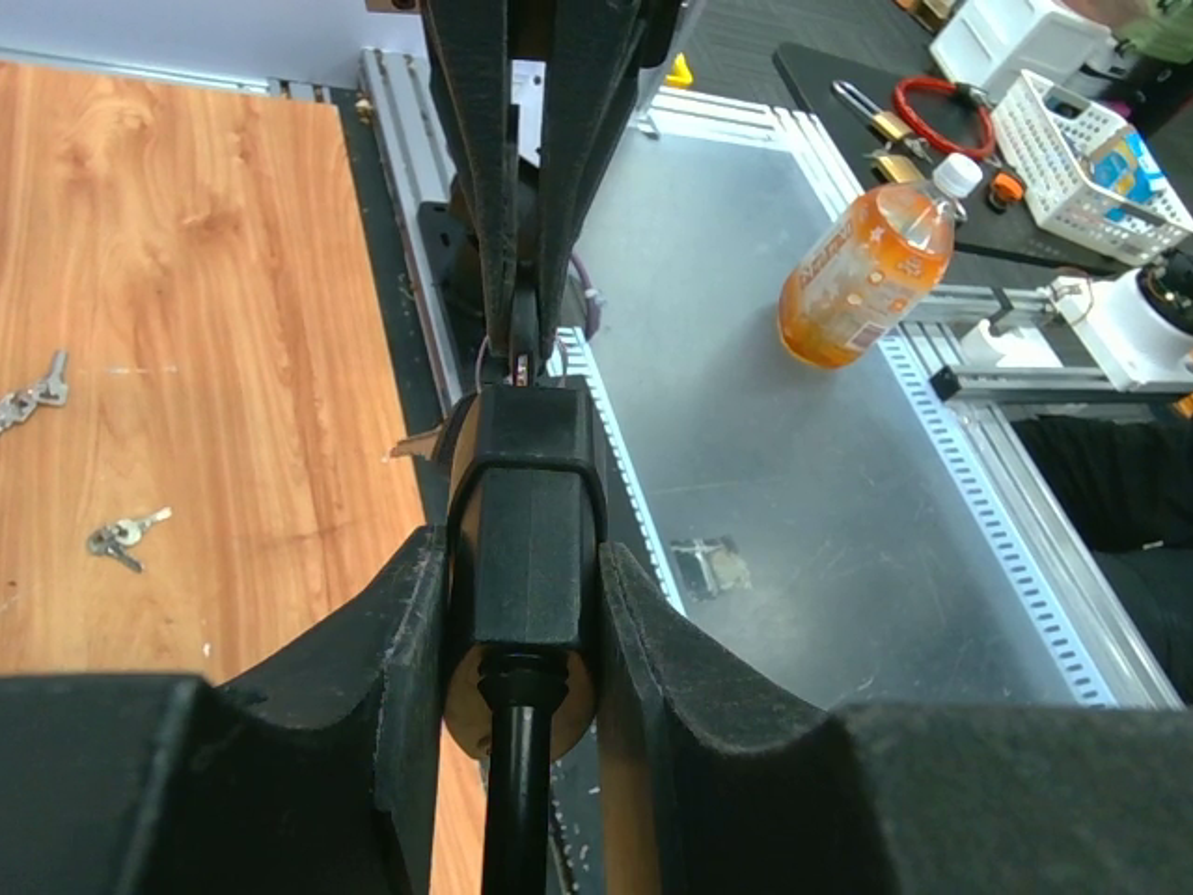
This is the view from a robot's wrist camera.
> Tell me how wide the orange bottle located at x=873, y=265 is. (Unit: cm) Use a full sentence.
For the orange bottle located at x=873, y=265, the width is 9.2 cm.
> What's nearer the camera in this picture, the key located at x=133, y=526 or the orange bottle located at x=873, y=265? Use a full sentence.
Between the key located at x=133, y=526 and the orange bottle located at x=873, y=265, the one closer to the camera is the key.
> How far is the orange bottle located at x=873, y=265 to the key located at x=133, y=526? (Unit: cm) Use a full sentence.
The real-world distance between the orange bottle located at x=873, y=265 and the key located at x=133, y=526 is approximately 56.8 cm.
